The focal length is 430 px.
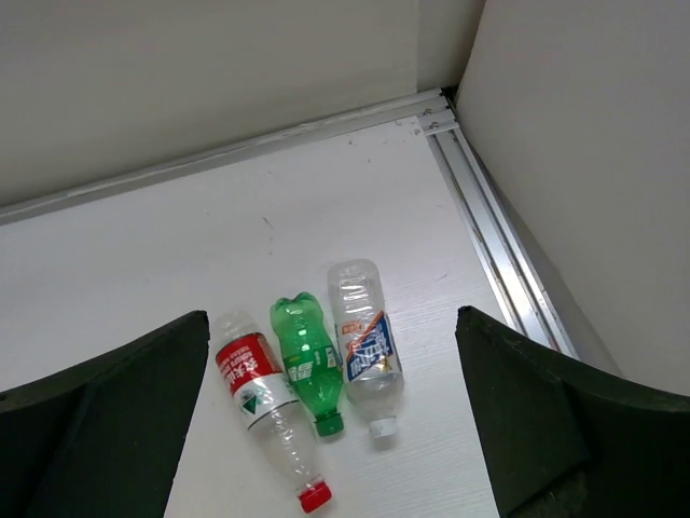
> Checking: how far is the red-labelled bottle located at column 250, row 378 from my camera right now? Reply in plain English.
That's 17.8 inches.
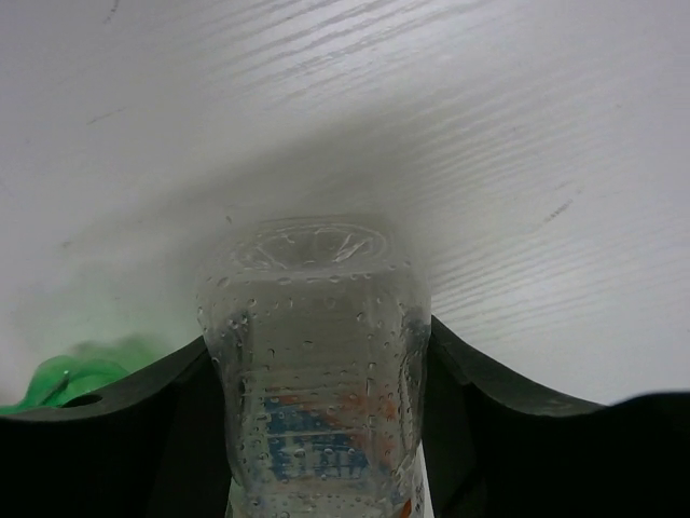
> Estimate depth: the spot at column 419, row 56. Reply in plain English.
The depth is 5.3 inches.
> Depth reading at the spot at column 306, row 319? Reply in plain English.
It's 4.1 inches away.
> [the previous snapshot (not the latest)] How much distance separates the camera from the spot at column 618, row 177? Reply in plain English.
It's about 16.0 inches away.
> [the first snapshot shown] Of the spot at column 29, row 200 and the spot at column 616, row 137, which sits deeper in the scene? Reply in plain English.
The spot at column 29, row 200, by depth.
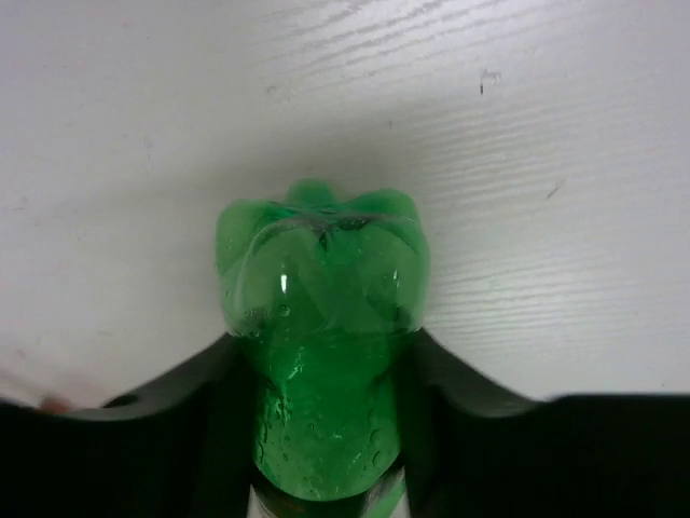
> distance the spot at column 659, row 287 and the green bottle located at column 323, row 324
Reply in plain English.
About 4.8 inches, straight-line.
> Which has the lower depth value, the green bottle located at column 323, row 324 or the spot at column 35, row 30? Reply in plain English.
Looks like the green bottle located at column 323, row 324.
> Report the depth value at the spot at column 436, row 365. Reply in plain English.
The depth is 3.6 inches.
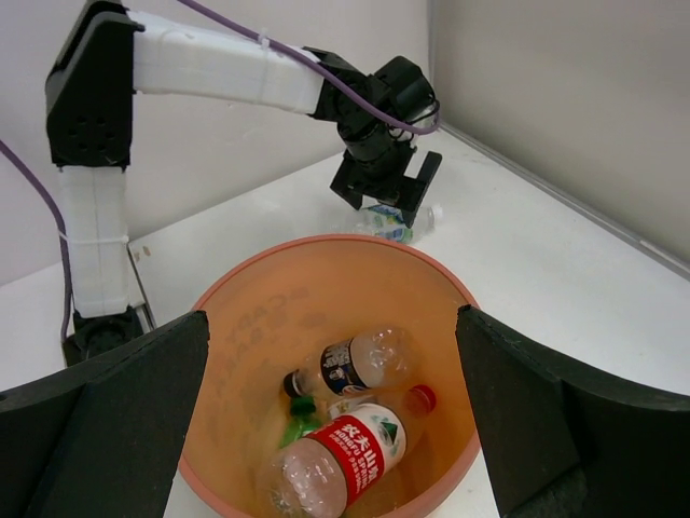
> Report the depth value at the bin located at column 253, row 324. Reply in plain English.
Depth: 16.2 inches.
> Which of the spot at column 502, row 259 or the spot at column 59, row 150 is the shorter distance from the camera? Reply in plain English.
That's the spot at column 59, row 150.
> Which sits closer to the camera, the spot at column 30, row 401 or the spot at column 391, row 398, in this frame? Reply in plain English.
It looks like the spot at column 30, row 401 is nearer.
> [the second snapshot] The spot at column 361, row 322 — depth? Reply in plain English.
Approximately 4.2 inches.
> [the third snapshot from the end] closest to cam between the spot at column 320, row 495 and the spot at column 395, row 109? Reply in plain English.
The closer one is the spot at column 320, row 495.
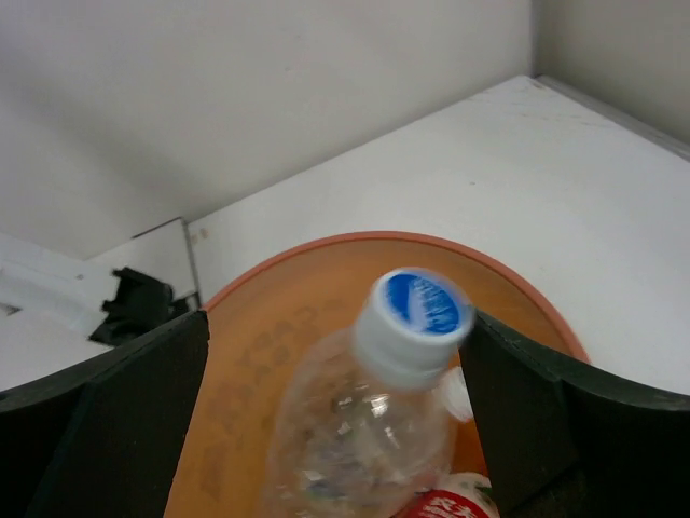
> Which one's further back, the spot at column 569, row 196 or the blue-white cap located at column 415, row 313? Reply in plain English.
The spot at column 569, row 196 is deeper.
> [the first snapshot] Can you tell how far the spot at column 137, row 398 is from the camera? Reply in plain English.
I'd estimate 3.9 inches.
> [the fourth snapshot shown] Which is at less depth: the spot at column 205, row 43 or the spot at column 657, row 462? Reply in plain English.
That's the spot at column 657, row 462.
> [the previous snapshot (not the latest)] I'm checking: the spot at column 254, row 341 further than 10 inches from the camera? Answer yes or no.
yes
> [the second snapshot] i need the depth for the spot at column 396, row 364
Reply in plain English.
4.3 inches or so.
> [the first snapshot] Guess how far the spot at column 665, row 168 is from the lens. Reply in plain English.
About 13.9 inches.
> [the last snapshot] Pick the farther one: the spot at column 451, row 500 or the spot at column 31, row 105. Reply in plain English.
The spot at column 31, row 105 is further away.
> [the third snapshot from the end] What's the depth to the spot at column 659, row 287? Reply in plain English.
5.8 inches, roughly.
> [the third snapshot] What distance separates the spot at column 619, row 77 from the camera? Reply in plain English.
Close to 4.9 inches.
